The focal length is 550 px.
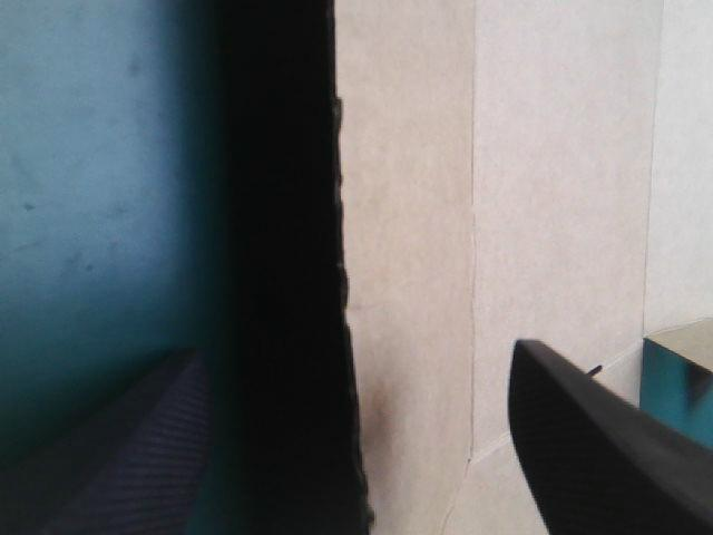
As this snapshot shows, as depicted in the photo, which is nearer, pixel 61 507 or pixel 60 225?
pixel 61 507

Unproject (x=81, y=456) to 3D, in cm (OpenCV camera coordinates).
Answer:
(-3.7, 3.0, 7.7)

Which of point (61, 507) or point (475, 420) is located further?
point (475, 420)

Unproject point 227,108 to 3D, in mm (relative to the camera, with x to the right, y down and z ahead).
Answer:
(-28, -30, 124)

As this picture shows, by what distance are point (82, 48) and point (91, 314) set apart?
5.0 centimetres

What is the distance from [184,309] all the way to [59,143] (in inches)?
1.65

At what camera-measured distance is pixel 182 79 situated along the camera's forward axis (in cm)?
11.7

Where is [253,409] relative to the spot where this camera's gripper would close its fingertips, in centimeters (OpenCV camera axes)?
(-2.6, 1.0, 1.5)

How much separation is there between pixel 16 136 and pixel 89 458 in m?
0.058

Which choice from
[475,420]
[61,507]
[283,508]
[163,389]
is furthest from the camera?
[475,420]

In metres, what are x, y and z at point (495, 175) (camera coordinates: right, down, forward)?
(0.053, -0.024, 0.206)

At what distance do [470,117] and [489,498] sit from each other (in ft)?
0.491

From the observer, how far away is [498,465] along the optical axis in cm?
22.4

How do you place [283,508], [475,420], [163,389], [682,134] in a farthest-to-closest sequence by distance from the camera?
[682,134] > [475,420] > [283,508] > [163,389]

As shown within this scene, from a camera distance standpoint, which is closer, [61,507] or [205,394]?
[61,507]

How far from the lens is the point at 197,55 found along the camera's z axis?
119 millimetres

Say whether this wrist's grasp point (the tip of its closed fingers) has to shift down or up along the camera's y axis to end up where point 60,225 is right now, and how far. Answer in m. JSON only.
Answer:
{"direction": "up", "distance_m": 0.034}

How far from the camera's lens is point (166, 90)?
4.55 inches

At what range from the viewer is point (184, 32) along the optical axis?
117 mm

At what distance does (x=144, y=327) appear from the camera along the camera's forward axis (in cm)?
11.5

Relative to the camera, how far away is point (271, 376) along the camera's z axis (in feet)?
0.437

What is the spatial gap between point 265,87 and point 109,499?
0.085 meters

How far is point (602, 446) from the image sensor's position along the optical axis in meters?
0.080

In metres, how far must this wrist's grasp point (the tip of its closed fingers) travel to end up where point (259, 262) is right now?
0.037

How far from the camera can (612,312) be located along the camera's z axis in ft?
0.952

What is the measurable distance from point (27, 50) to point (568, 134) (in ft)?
0.687

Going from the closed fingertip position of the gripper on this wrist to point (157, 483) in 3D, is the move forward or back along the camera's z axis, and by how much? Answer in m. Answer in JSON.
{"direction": "back", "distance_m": 0.027}
